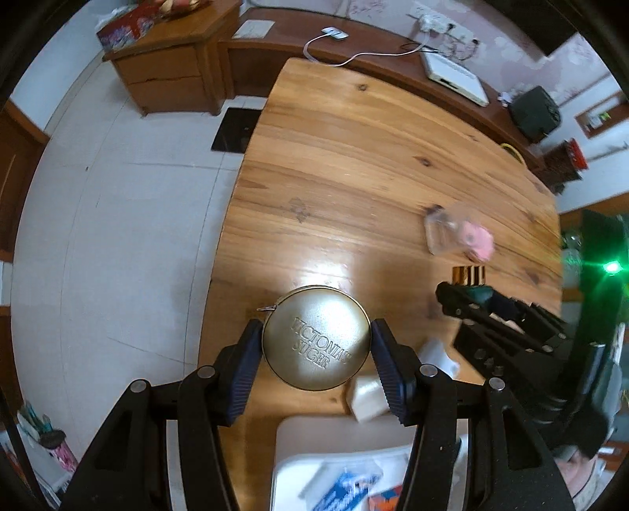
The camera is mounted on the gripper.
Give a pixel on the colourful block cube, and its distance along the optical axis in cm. I'd need a view that shows the colourful block cube, and this one doesn't.
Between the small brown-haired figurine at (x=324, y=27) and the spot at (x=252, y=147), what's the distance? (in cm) I can't answer that: there isn't a small brown-haired figurine in the photo.
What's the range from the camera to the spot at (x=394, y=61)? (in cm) ~66.2 centimetres
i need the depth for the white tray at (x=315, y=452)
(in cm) ~13.3 centimetres
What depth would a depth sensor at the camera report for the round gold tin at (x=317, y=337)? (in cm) ~10.5 centimetres
